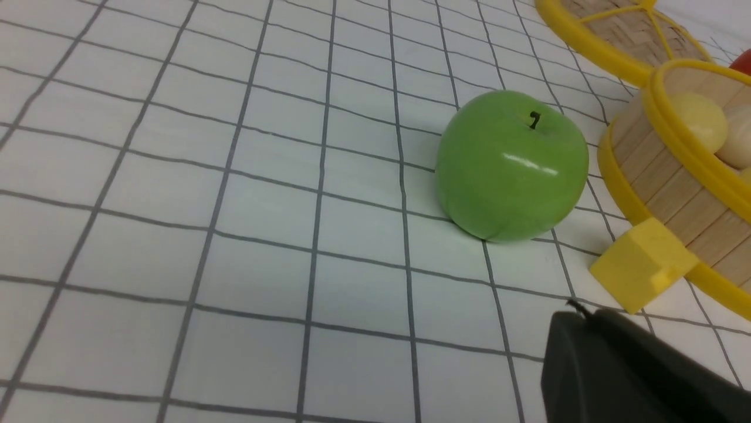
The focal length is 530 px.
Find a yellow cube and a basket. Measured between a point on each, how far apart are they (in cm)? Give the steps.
Yellow cube: pixel (642, 271), depth ≈ 28.4 cm
Basket: pixel (650, 170), depth ≈ 34.5 cm
Gap in the image plane ≈ 6.9 cm
Depth gap = 34.5 - 28.4 = 6.1 cm
Distance = sqrt(gap in the image plane^2 + depth gap^2) = sqrt(6.9^2 + 6.1^2) = 9.2 cm
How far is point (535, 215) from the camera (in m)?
0.262
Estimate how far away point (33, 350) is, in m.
0.180
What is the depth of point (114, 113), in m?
0.264
